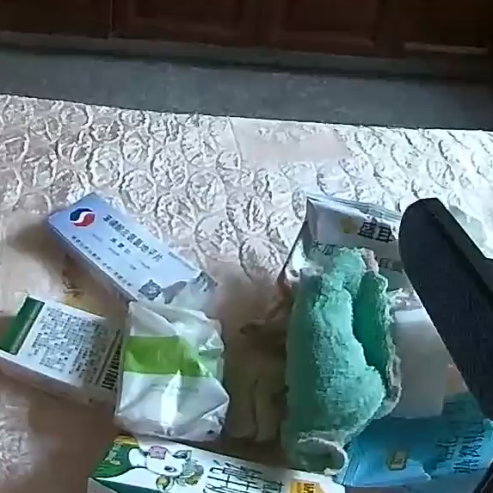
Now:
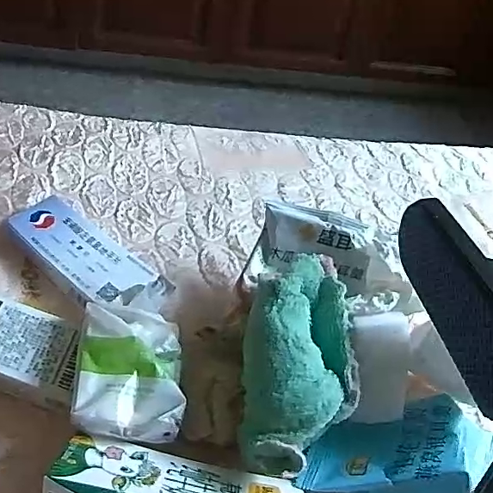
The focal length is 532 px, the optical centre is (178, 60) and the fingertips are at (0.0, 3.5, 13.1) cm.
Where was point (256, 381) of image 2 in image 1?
[299, 378]
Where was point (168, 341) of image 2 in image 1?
[211, 339]
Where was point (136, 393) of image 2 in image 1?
[180, 392]
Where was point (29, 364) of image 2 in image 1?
[72, 365]
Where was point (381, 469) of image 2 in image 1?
[421, 464]
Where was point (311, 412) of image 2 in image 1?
[353, 409]
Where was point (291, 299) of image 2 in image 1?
[333, 295]
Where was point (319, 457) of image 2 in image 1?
[360, 453]
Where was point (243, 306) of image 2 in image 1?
[285, 302]
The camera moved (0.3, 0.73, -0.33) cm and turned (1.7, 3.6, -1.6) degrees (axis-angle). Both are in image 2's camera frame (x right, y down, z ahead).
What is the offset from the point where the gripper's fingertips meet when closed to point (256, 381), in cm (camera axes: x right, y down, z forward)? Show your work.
Same point in image 1: (299, 378)
Lens distortion: too large to triangulate
Depth by eye: about 22.8 cm
Right of the camera: about 3.9 cm
Down from the camera: about 16.0 cm
From the fingertips = (right, down, depth) - fingertips = (3.9, 16.0, 22.8) - (0.0, 3.5, 13.1) = (3.9, 12.5, 9.7) cm
Would closing now pinch that exact spot? no
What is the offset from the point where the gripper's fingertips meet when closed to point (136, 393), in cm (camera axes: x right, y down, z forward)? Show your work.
Same point in image 1: (180, 392)
Lens distortion: significant, but it mostly cancels in the depth
Corrected for the turn = (180, 392) rotated by (-1.7, -3.6, 1.6) degrees = (137, 415)
Parallax in y = 415 - 393 = 22 px
Pixels from centre = 415 - 60 = 355 px
Depth = (focal length * move down - pixels from centre * move ahead) / parallax = (532 * 0.73 - 355 * (-0.33)) / 22 = (388.36 - (-117.15)) / 22 = 505.51 / 22 = 23.0 cm
Right of the camera: about -2.1 cm
Down from the camera: about 16.8 cm
From the fingertips = (right, down, depth) - fingertips = (-2.1, 16.8, 23.0) - (0.0, 3.5, 13.1) = (-2.1, 13.3, 9.9) cm
Would closing now pinch that exact spot? no
